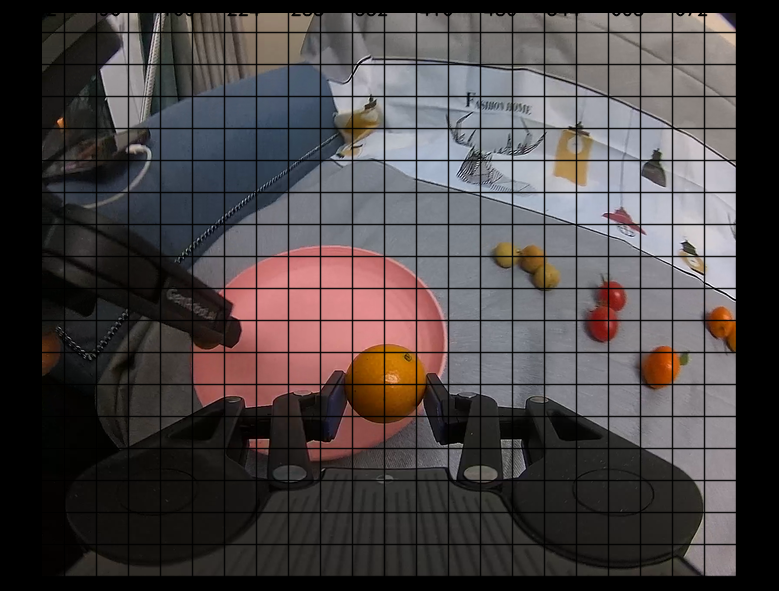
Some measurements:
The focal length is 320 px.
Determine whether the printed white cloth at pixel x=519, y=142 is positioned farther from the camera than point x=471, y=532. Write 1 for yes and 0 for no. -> 1
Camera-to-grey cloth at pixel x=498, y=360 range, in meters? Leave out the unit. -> 0.253
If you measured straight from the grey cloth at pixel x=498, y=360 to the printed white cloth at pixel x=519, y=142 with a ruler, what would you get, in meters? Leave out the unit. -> 0.412
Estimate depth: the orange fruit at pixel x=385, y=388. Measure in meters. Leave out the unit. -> 0.122
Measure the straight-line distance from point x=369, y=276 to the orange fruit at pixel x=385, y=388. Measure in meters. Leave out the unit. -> 0.183
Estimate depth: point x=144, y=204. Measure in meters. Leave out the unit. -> 0.226
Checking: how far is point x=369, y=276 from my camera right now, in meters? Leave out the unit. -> 0.295
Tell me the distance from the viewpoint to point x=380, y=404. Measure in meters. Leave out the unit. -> 0.122
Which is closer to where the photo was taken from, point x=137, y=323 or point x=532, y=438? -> point x=532, y=438
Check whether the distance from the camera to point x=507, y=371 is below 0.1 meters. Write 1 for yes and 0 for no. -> 0
